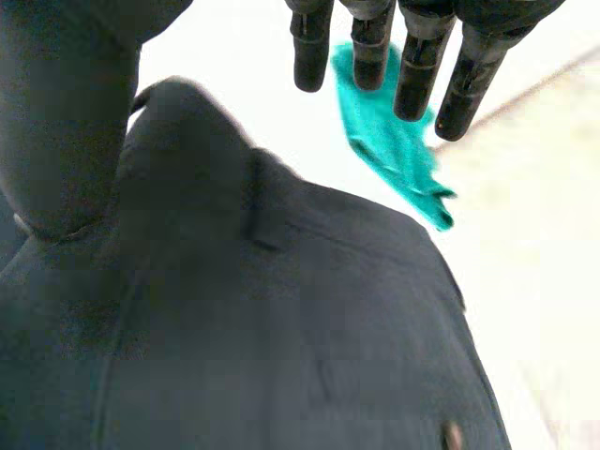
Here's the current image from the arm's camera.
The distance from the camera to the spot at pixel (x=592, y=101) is 66.7 centimetres.
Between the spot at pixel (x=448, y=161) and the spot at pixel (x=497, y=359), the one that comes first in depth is the spot at pixel (x=497, y=359).
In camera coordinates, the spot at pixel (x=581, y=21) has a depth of 70.0 centimetres.
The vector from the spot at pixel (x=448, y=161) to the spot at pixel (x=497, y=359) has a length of 47.6 centimetres.
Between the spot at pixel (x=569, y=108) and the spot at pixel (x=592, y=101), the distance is 3.5 centimetres.
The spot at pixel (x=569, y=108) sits 69.3 centimetres from the camera.
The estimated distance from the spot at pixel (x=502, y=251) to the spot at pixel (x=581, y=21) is 46.8 centimetres.
